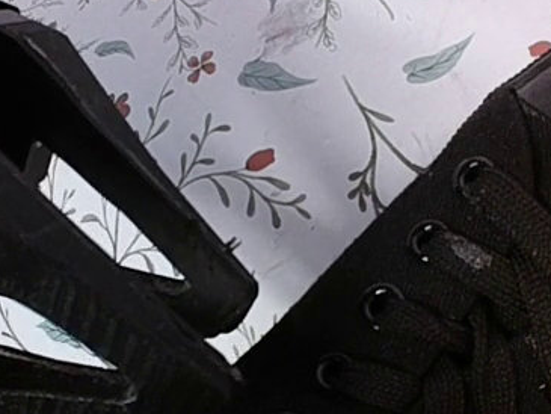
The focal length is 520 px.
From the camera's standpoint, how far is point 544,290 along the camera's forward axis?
86 millimetres

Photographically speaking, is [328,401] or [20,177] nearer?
[20,177]

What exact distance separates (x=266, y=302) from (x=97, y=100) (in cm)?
8.5

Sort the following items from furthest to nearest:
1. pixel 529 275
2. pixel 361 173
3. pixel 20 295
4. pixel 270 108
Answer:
1. pixel 270 108
2. pixel 361 173
3. pixel 529 275
4. pixel 20 295

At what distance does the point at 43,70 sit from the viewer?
9.6cm

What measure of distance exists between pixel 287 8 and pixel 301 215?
0.277 feet

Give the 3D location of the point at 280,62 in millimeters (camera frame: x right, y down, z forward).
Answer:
(2, -53, 184)

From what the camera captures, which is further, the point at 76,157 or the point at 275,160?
the point at 275,160

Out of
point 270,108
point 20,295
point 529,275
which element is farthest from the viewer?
point 270,108

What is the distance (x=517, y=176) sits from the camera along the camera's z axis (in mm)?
95

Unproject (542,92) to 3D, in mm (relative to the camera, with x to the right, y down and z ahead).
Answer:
(57, -25, 98)

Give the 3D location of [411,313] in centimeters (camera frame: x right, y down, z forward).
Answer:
(2.6, 2.0, 9.5)

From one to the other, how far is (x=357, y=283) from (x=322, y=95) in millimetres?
84

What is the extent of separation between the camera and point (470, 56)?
0.499 feet

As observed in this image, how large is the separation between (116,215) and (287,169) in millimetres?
75

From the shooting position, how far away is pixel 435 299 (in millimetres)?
96

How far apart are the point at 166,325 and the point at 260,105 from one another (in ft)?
0.40

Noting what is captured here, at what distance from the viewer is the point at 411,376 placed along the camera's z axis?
0.09m

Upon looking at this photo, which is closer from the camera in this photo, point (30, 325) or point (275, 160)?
point (275, 160)

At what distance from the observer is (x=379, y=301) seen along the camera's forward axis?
0.10m

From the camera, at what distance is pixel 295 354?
0.10 m

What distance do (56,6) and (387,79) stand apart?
21.5 centimetres

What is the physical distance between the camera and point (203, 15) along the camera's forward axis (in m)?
0.21
